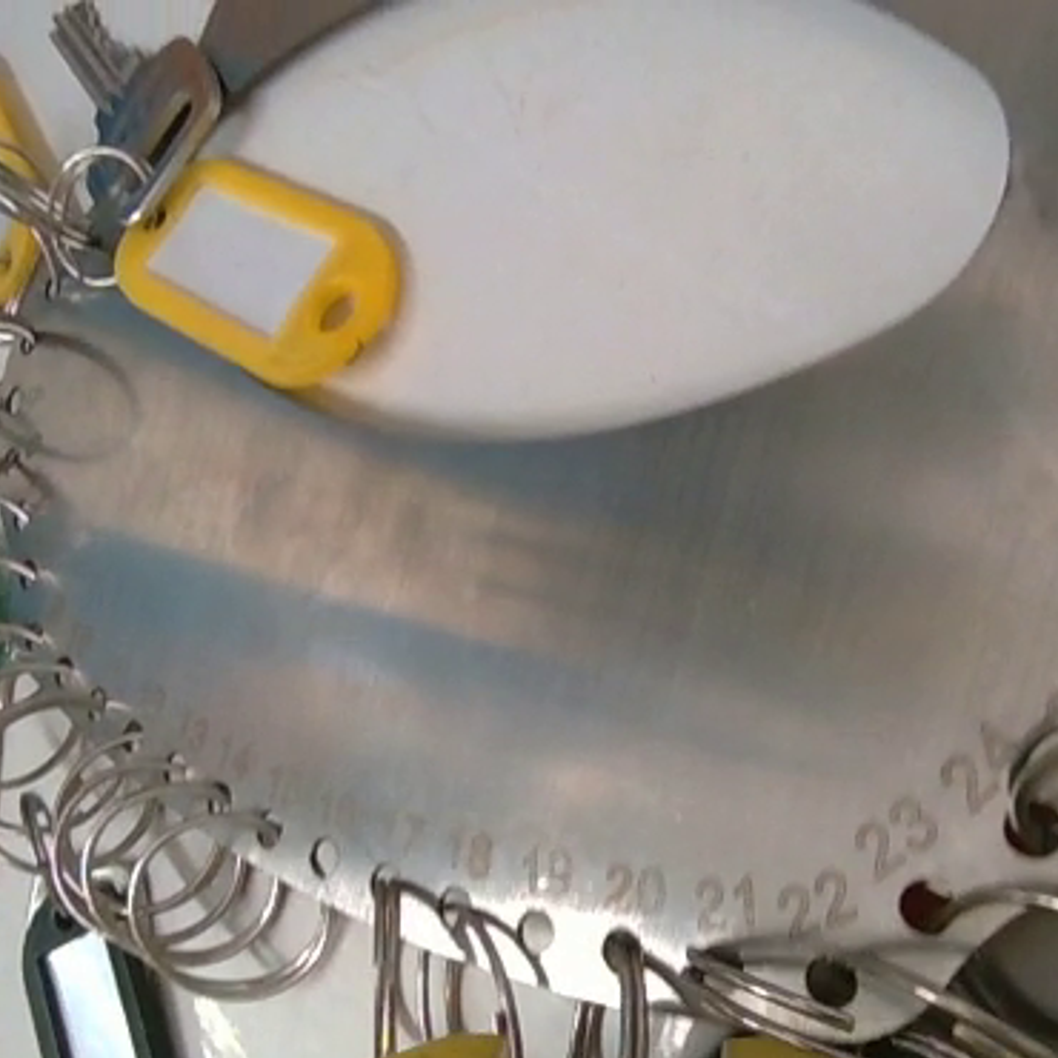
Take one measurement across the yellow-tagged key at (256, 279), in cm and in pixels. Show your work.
True span ≈ 2.2 cm
Edges: (215, 349), (308, 191)
Span in the image = sqrt((308 - 215)^2 + (349 - 191)^2) = 183 px
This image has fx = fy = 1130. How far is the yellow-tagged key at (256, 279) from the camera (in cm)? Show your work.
Depth = focal length * true span / span in the image = 1130 * 2.2 / 183 = 13.6 cm
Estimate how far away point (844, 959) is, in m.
0.088
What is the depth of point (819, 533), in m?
0.096
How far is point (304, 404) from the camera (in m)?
0.135
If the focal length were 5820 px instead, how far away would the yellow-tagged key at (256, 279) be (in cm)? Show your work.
Depth = focal length * true span / span in the image = 5820 * 2.2 / 183 = 70.0 cm
